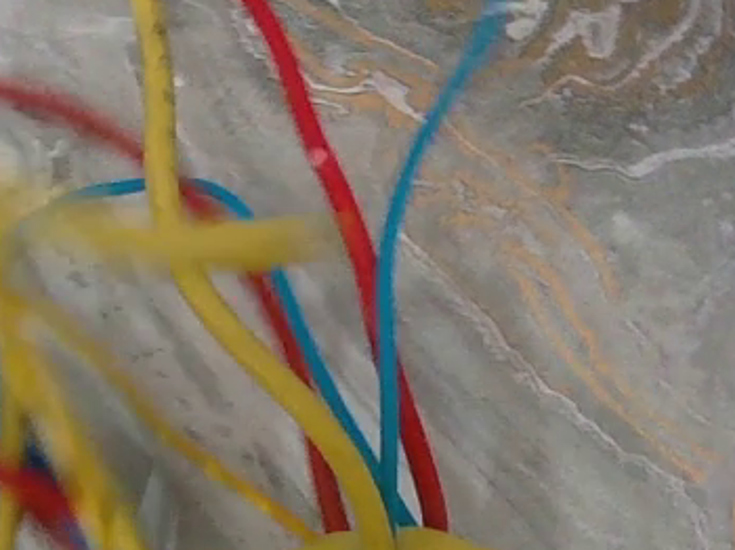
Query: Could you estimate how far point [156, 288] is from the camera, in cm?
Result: 11.8 cm
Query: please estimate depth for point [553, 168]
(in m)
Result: 0.120 m
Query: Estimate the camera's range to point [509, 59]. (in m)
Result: 0.122 m
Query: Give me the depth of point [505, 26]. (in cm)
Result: 12.3 cm
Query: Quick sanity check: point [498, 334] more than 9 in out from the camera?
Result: no
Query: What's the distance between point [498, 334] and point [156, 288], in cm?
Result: 5.0 cm
